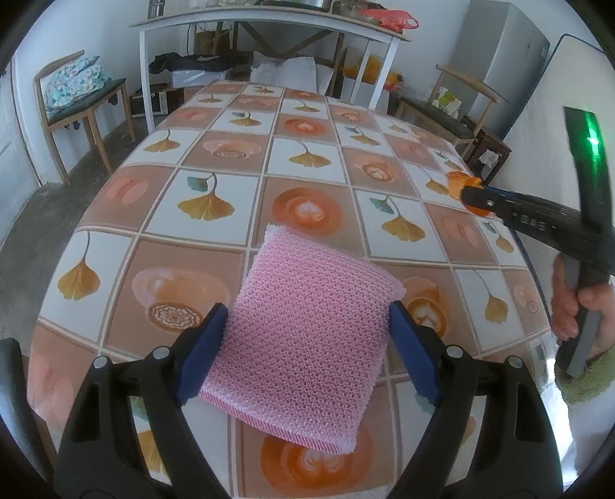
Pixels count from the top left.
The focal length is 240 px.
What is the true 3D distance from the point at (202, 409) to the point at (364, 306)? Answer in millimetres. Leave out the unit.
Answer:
112
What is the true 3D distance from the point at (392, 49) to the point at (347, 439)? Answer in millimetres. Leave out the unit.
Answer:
1086
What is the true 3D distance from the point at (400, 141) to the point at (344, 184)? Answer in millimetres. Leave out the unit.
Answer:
227
